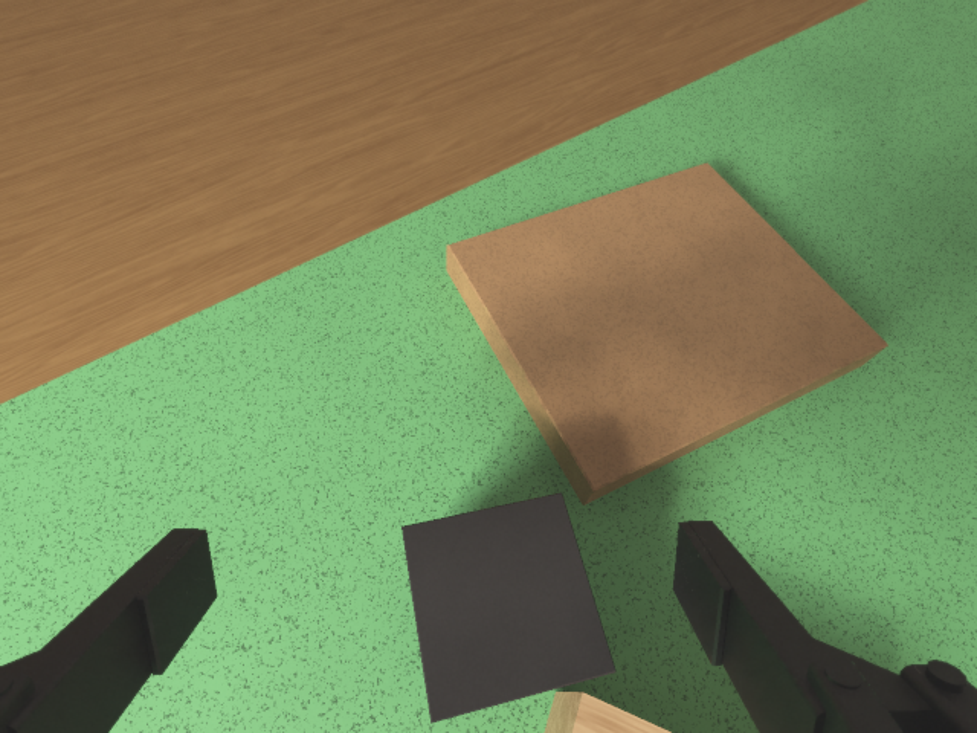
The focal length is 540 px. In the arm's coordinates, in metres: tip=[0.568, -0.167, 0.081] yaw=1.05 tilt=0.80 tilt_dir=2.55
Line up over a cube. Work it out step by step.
Cube: at (503, 607)
Going straight down, the gripper lands at: (445, 583)
Gap right in the image ≈ 0.017 m
Gap up in the image ≈ -0.007 m
Image right, in the arm's axes = (cos(yaw), sin(yaw)) = (cos(1.05), sin(1.05)) = (0.498, 0.867)
Image up, in the arm's axes = (-sin(yaw), cos(yaw)) = (-0.867, 0.498)
Move = gap right × image right + gap up × image up = 0.017 × (0.498, 0.867) + (-0.007) × (-0.867, 0.498) = (0.015, 0.011) m
New position = tip + move = (0.568, -0.167) + (0.015, 0.011) = (0.583, -0.156) m
Length of the move = √(0.015² + 0.011²) = 0.019 m
Lined up already (within 0.02 m)? 0.019 < 0.02, so yes
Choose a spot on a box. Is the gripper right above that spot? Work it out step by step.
Box: at (654, 322)
Going straight down, the gripper lands at: (445, 583)
Gap right in the image ≈ 0.091 m
Gap up in the image ≈ 0.115 m
Image right, in the arm's axes = (cos(yaw), sin(yaw)) = (cos(1.05), sin(1.05)) = (0.498, 0.867)
Image up, in the arm's axes = (-sin(yaw), cos(yaw)) = (-0.867, 0.498)
Move = gap right × image right + gap up × image up = 0.091 × (0.498, 0.867) + 0.115 × (-0.867, 0.498) = (-0.054, 0.136) m
New position = tip + move = (0.568, -0.167) + (-0.054, 0.136) = (0.514, -0.031) m
Length of the move = √((-0.054)² + 0.136²) = 0.146 m
Lined up (within 0.02 m)? 0.146 ≥ 0.02, so no
